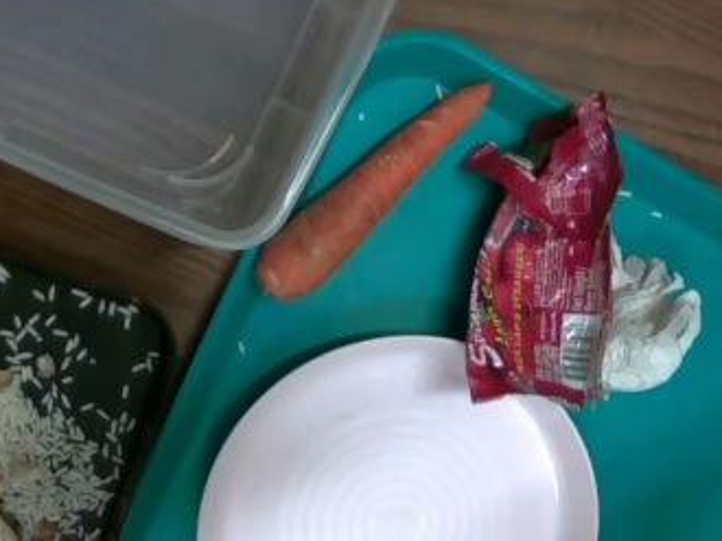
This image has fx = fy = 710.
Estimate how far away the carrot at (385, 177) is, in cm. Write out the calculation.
Real span ~ 12.9 cm
Edge pixels: (266, 289), (487, 83)
Apparent span = sqrt((487 - 266)**2 + (289 - 83)**2) = 302 px
Depth = focal length * real span / apparent span = 710 * 12.9 / 302 = 30.3 cm
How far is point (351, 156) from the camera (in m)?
0.314
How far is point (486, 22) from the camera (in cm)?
31.8
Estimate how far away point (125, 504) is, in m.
0.321
